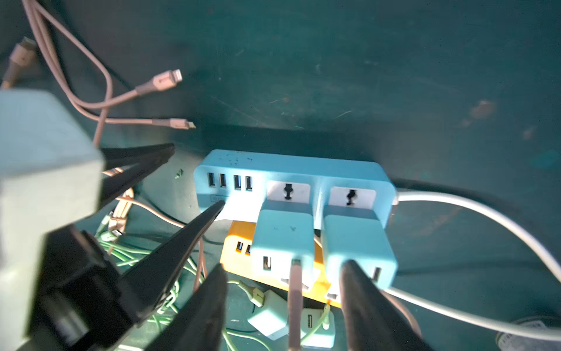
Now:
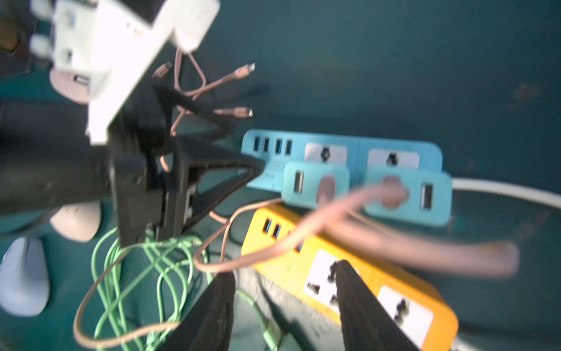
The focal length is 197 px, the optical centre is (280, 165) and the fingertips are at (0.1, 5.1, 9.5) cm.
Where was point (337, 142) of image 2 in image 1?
[300, 179]
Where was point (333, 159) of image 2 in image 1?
[297, 194]
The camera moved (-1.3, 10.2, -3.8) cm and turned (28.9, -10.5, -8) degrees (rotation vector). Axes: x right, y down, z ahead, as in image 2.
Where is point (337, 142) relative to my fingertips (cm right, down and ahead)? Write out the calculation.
Same point in image 1: (300, 179)
Lens distortion: small
Corrected for the turn = (300, 179) rotated by (-28.9, 10.5, 8) degrees = (335, 302)
Shift in y = 302 - 142 = 160 px
Pixels from centre = 302 - 165 = 137 px
Depth = (focal length * move down - pixels from centre * move ahead) / shift = (197 * 10.2 - 137 * (-3.8)) / 160 = (2009.4 - (-520.6)) / 160 = 2530 / 160 = 15.8 cm
Right of the camera = (x - centre x) * depth / focal length = (337 - 280) * 15.8 / 197 = 4.6 cm
Down from the camera = (y - centre y) * depth / focal length = (142 - 165) * 15.8 / 197 = -1.8 cm
Offset = (right, down, depth) - fingertips = (4.6, -1.8, 15.8) - (0.1, 5.1, 9.5) = (4.5, -6.9, 6.3) cm
Between the fingers? no
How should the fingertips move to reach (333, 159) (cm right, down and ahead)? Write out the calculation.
Same point in image 1: (297, 194)
Lens distortion: small
Corrected for the turn = (297, 194) rotated by (-28.9, 10.5, 8) degrees = (330, 325)
Shift in y = 325 - 159 = 166 px
Pixels from centre = 325 - 165 = 160 px
Depth = (focal length * move down - pixels from centre * move ahead) / shift = (197 * 10.2 - 160 * (-3.8)) / 166 = (2009.4 - (-608)) / 166 = 2617.4 / 166 = 15.8 cm
Right of the camera = (x - centre x) * depth / focal length = (333 - 280) * 15.8 / 197 = 4.3 cm
Down from the camera = (y - centre y) * depth / focal length = (159 - 165) * 15.8 / 197 = -0.5 cm
Offset = (right, down, depth) - fingertips = (4.3, -0.5, 15.8) - (0.1, 5.1, 9.5) = (4.2, -5.6, 6.3) cm
Between the fingers? no
